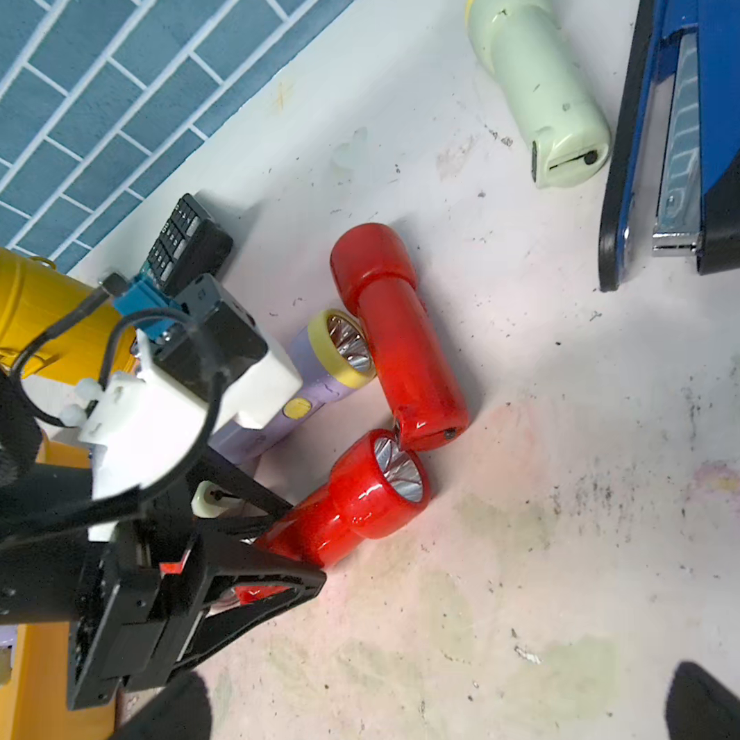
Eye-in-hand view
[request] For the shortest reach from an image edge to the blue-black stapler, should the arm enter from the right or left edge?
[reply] right
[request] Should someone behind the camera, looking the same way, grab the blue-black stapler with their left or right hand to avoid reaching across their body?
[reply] right
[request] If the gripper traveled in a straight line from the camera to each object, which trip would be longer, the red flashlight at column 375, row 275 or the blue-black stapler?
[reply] the red flashlight
